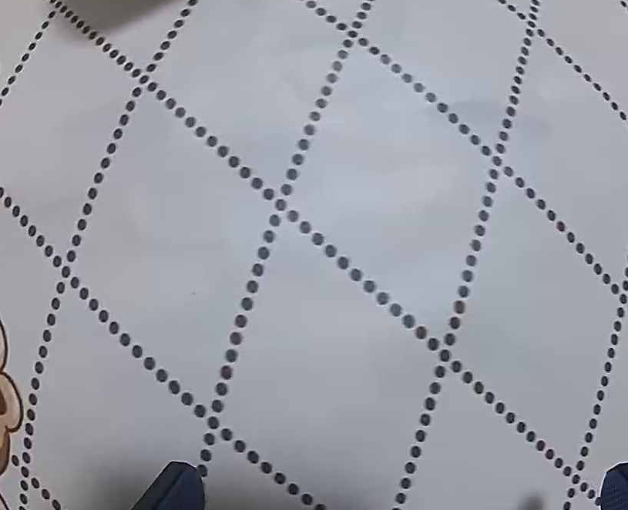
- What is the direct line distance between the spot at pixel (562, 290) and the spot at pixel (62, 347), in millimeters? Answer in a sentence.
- In the real scene, the spot at pixel (562, 290) and the spot at pixel (62, 347) are separated by 160 mm, point to point.
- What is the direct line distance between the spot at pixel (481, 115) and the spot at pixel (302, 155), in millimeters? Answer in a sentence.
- In the real scene, the spot at pixel (481, 115) and the spot at pixel (302, 155) are separated by 61 mm, point to point.
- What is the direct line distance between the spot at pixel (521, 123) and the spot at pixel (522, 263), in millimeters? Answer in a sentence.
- In the real scene, the spot at pixel (521, 123) and the spot at pixel (522, 263) are separated by 50 mm, point to point.
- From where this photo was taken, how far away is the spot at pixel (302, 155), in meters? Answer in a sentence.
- The depth of the spot at pixel (302, 155) is 0.142 m.
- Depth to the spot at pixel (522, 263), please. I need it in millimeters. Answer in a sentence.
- The z-distance from the camera to the spot at pixel (522, 263) is 139 mm.
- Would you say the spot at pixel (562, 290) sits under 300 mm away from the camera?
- Yes
